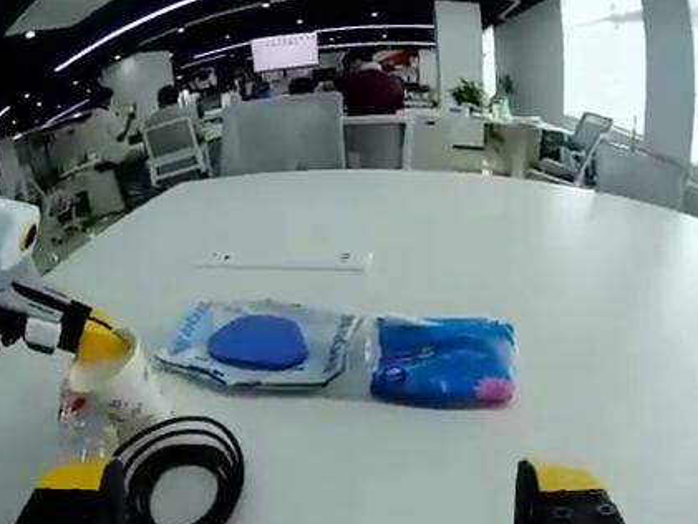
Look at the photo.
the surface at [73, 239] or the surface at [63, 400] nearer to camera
the surface at [63, 400]
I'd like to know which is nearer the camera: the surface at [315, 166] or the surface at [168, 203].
the surface at [168, 203]
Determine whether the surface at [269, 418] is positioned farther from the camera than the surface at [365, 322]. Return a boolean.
false
